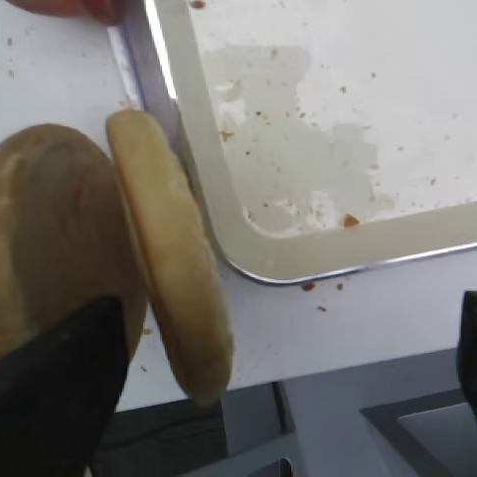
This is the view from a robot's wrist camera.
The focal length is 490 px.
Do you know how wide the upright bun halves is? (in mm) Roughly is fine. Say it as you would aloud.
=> seventeen millimetres
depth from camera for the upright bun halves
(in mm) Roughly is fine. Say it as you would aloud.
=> one hundred twelve millimetres
